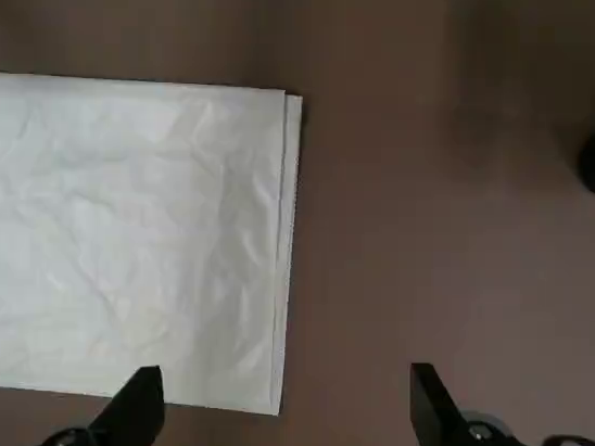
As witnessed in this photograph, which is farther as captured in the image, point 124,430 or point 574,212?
point 574,212

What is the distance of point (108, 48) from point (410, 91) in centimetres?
38.1

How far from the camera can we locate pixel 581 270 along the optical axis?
0.517 metres

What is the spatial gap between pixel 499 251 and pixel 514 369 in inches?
6.15

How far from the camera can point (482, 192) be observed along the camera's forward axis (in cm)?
52.0

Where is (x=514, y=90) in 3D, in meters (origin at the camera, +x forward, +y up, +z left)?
(0.507, 0.164, -0.269)

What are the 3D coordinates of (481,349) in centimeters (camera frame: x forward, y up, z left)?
(53.4, -16.5, -23.8)

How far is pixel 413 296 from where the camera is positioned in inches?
21.07

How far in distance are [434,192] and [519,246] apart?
129 millimetres

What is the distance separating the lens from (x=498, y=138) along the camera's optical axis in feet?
1.683

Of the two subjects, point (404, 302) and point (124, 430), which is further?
point (404, 302)

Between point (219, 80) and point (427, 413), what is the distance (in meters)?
0.489

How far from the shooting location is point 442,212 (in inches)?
20.67

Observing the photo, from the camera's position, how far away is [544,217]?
1.695 ft

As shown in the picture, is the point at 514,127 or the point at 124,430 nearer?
the point at 124,430

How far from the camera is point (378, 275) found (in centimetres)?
53.6

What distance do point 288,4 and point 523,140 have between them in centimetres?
33.7

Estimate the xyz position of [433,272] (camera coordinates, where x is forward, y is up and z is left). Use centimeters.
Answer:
(53.1, -6.4, -17.4)

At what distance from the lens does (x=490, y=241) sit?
52.4 cm

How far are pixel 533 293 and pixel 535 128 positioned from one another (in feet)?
0.685

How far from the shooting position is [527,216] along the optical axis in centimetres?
51.8
